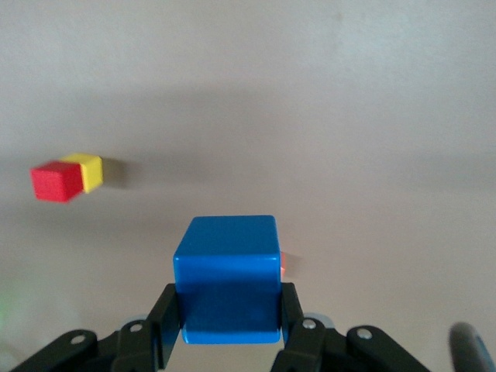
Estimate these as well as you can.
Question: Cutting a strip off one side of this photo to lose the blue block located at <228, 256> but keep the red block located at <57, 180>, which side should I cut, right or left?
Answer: right

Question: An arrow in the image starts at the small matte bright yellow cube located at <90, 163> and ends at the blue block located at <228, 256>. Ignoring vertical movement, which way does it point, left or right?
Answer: right

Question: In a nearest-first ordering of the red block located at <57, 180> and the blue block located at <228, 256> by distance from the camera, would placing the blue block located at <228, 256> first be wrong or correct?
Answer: correct

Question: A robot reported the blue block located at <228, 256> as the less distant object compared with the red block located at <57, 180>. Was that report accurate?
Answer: yes

